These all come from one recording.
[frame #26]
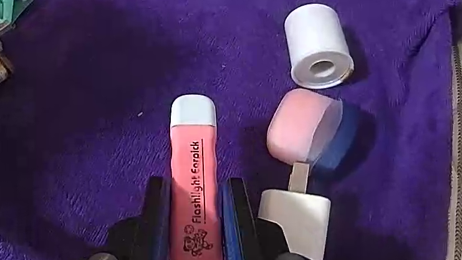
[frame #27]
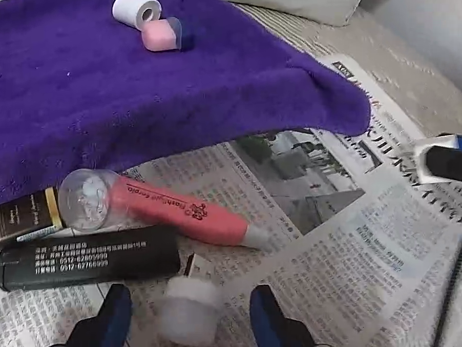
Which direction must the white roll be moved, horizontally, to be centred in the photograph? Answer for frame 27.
Right.
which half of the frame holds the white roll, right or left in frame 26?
Right.
